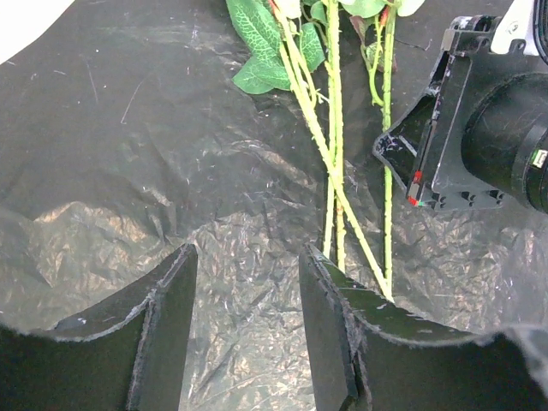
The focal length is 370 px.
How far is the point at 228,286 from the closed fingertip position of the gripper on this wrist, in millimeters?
137

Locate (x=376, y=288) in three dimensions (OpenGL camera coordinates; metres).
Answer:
(0.079, -0.065, -0.295)

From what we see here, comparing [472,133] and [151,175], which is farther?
[151,175]

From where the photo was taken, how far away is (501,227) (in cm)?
31.2

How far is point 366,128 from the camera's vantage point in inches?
11.98

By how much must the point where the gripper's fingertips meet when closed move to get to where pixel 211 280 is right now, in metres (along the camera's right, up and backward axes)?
(-0.036, -0.037, -0.126)

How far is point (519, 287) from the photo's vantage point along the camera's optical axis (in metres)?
0.311

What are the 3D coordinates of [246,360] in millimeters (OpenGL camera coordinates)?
(-21, -116, -276)

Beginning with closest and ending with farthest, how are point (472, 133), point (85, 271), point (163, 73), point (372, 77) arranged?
1. point (472, 133)
2. point (85, 271)
3. point (163, 73)
4. point (372, 77)

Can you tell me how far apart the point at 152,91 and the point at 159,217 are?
0.098 metres

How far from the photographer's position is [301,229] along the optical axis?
289 mm

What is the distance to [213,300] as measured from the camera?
274 millimetres

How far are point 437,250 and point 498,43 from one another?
0.172 meters

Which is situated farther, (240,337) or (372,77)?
(372,77)

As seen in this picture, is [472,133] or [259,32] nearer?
[472,133]

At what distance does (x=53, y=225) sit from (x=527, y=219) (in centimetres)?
37.1

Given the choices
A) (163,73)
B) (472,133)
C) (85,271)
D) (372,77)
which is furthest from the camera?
(372,77)

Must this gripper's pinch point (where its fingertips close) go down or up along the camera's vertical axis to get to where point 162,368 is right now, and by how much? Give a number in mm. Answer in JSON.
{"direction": "down", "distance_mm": 21}

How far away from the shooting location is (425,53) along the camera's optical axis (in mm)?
317

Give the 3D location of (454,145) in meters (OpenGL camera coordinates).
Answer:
(0.091, 0.030, -0.195)

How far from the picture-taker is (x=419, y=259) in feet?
0.994

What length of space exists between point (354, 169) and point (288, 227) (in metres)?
0.070

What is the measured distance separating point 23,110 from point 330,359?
28.3 centimetres

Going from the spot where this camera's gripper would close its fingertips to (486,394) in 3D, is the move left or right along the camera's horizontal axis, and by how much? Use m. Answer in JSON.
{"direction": "right", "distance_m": 0.033}

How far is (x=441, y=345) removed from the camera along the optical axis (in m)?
0.043

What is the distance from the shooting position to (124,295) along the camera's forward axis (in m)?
0.091

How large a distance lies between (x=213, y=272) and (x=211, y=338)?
0.049m
